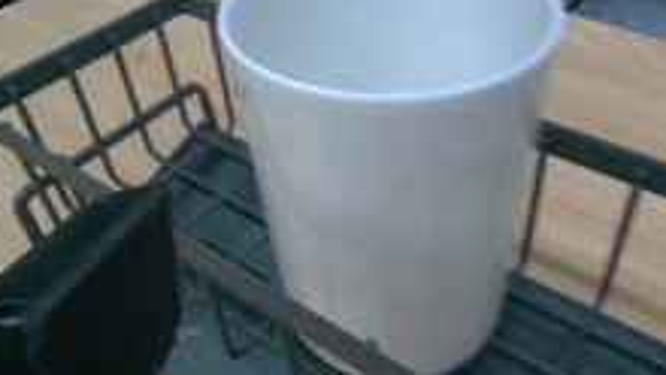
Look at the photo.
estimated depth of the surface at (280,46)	16.9 cm
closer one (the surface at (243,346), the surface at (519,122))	The surface at (519,122)
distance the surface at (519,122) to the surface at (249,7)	6.9 cm
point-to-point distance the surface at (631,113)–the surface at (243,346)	24.4 cm
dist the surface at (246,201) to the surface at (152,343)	17.9 cm
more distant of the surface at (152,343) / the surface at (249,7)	The surface at (249,7)
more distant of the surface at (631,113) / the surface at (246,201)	The surface at (631,113)
